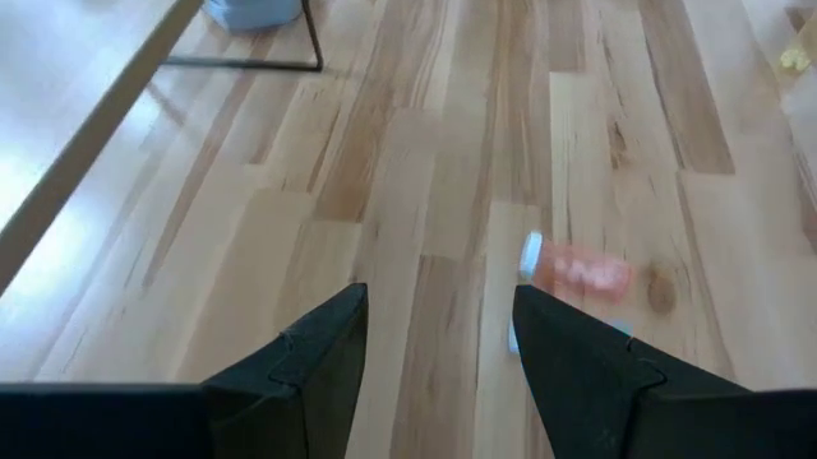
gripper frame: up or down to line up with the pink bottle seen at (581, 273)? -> down
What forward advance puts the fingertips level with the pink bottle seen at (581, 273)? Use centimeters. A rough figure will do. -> 14 cm
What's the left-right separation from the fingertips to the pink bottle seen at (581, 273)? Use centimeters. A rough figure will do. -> right by 10 cm
